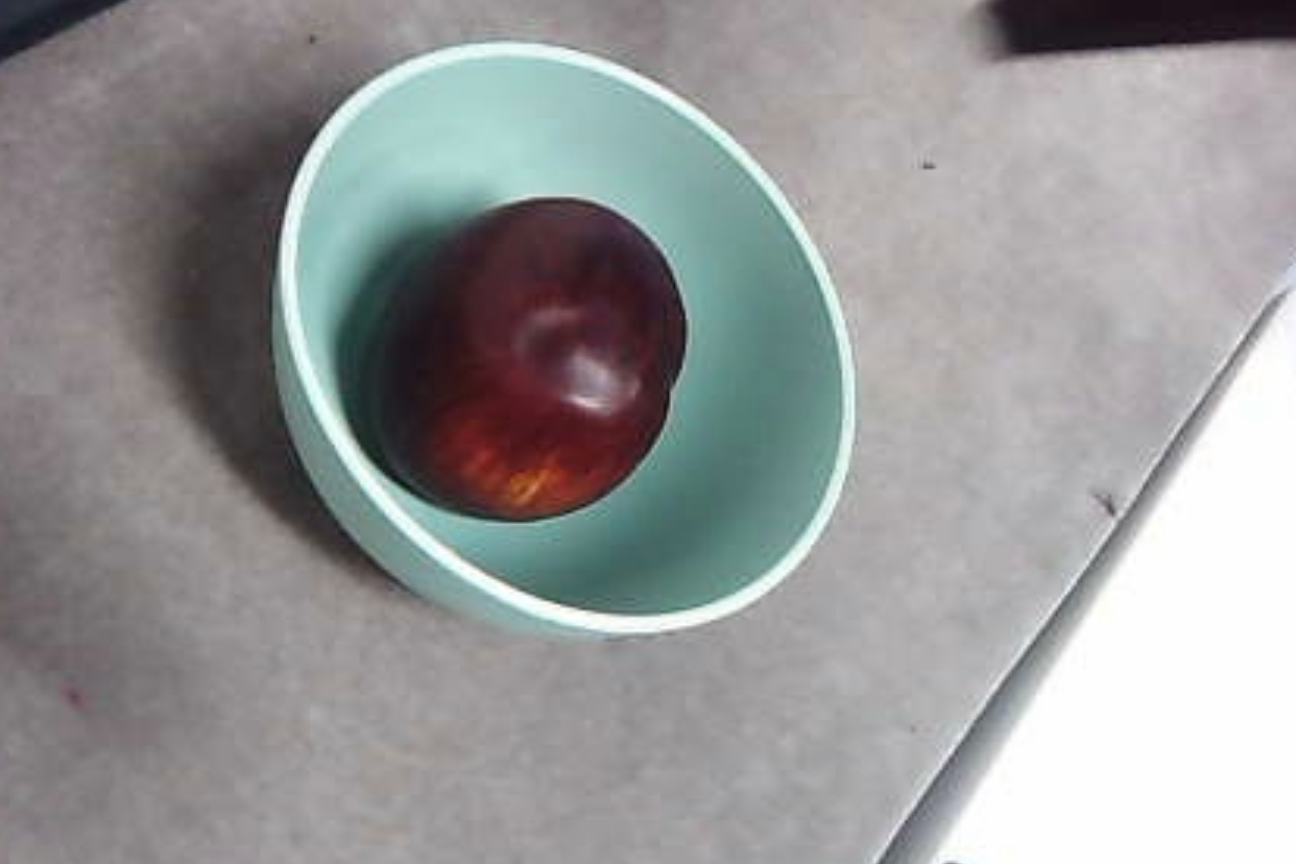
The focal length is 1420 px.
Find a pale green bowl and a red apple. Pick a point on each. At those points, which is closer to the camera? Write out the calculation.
Pale green bowl: pixel (471, 129), depth ≈ 29.7 cm
Red apple: pixel (527, 364), depth ≈ 26.5 cm
Depths: 26.5 < 29.7
Closer: red apple
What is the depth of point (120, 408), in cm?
28.3
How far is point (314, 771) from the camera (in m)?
0.28
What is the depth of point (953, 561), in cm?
36.6
